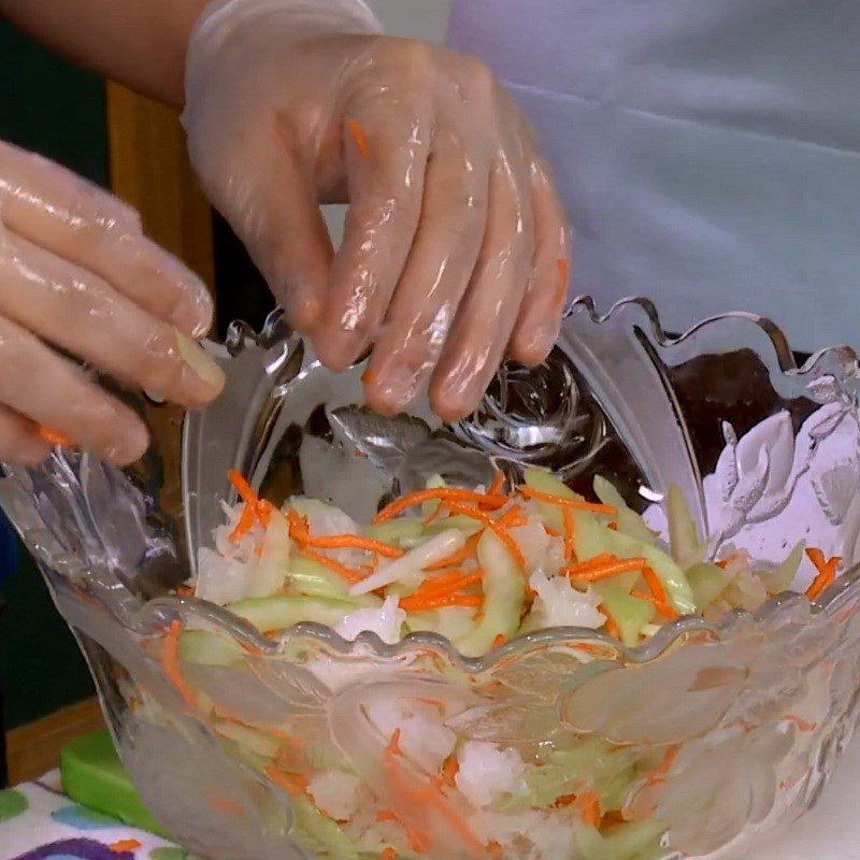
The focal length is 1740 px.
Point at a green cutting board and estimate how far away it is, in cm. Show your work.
Location: (102, 782)
Opposite edges: (69, 743), (166, 837)
Size in pixels = √((166 − 69)² + (837 − 743)²) = 135 px
Real size ≈ 5.0 cm
Distance = focal length × real size ÷ size in pixels = 1740 × 5.0 ÷ 135 = 64.4 cm
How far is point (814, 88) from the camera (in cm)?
91.5
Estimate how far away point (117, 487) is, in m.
0.672
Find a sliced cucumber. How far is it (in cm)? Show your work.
Location: (496, 597)
Opposite edges: (485, 653), (503, 544)
Size in pixels = √((503 − 485)² + (653 − 544)²) = 110 px
Real size ≈ 3.7 cm
Distance = focal length × real size ÷ size in pixels = 1740 × 3.7 ÷ 110 = 58.5 cm
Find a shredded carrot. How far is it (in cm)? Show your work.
Location: (438, 496)
Opposite edges: (376, 514), (505, 496)
Size in pixels = √((505 − 376)² + (514 − 496)²) = 130 px
Real size ≈ 5.1 cm
Distance = focal length × real size ÷ size in pixels = 1740 × 5.1 ÷ 130 = 68.3 cm
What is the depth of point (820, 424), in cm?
71.0
